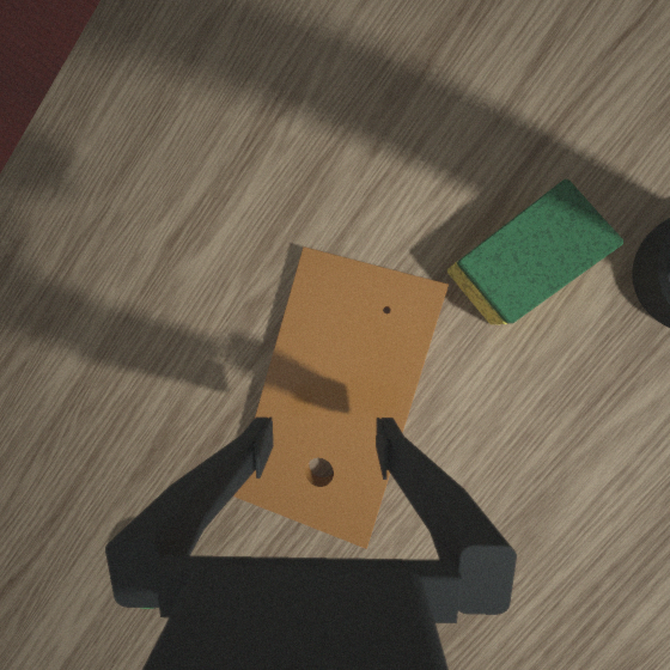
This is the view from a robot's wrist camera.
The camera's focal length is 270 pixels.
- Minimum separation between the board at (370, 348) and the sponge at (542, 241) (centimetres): 0.9
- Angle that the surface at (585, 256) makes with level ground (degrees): 0
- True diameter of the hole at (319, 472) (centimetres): 2.3
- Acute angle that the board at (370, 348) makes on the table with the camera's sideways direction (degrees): 74
